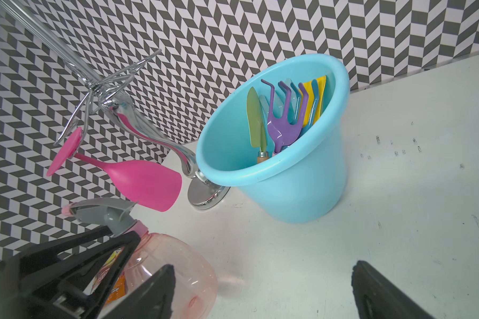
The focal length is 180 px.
In the end effector's frame, the purple fork's up/down displacement from the approach line is 0.6 cm up.
To reach the purple fork, the hand has to go right.
For the fingers to line up with the blue bucket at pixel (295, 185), the hand should shift 4.5 cm to the right.
